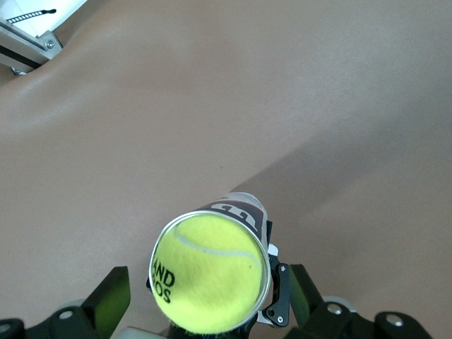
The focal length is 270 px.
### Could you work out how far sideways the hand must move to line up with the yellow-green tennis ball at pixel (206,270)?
Left 0.1 cm.

